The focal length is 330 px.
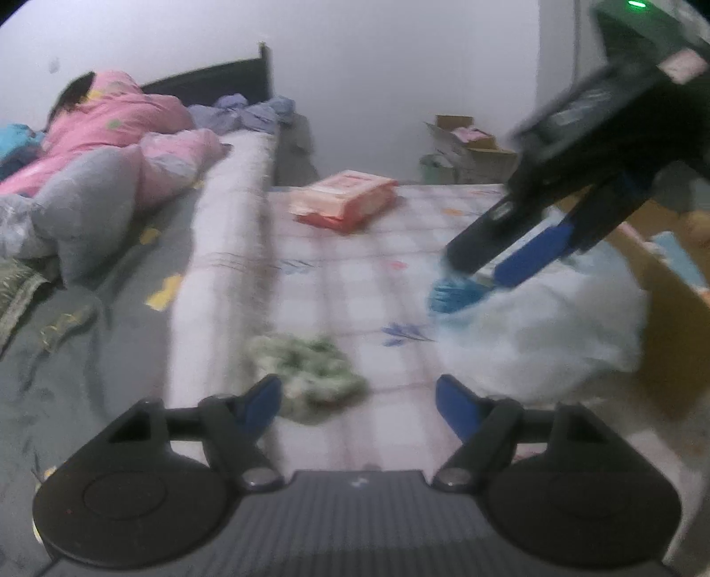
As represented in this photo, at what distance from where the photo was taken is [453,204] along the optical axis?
600 millimetres

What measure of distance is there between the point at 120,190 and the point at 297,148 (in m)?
1.638

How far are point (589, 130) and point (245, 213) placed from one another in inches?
16.62

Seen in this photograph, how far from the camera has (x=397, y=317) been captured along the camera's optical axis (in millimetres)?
347

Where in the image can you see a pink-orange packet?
(345, 200)

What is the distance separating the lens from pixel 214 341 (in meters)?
0.239

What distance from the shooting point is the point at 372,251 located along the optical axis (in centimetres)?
45.8

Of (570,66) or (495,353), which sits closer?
(495,353)

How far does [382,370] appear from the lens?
289 millimetres

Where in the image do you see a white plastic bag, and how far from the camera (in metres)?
(541, 327), 0.237 metres

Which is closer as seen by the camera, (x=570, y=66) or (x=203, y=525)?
(x=203, y=525)

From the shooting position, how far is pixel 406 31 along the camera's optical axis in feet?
4.805

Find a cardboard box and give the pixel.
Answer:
(675, 319)

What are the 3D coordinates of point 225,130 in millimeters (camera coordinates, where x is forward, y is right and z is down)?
(1304, -640, -806)

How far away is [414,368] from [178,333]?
0.204 m

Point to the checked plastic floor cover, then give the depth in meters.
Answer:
(364, 275), 0.410 meters

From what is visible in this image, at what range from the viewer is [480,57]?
1.545 meters

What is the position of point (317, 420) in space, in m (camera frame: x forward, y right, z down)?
(0.246, -0.035, 0.091)

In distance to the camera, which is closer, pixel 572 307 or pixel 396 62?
pixel 572 307

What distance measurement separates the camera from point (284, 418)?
0.800 feet

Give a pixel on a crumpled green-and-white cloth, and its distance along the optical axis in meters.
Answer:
[311,373], 0.256 meters

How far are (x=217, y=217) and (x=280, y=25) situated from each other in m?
1.745
